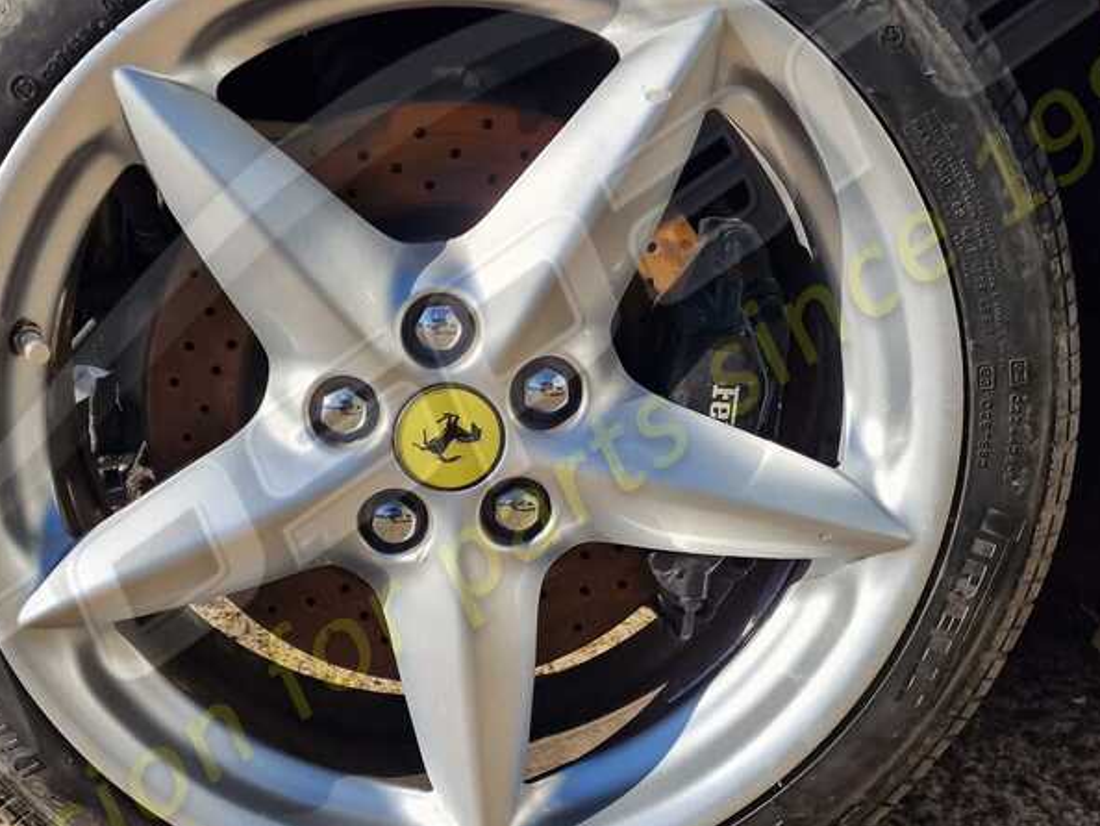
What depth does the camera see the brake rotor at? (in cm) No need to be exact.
81
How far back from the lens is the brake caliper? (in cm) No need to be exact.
79
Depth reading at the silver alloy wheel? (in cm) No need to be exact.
71
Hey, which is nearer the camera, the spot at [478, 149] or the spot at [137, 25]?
spot at [137, 25]
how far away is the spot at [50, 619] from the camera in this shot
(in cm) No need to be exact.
72
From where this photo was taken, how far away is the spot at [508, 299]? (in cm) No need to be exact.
71
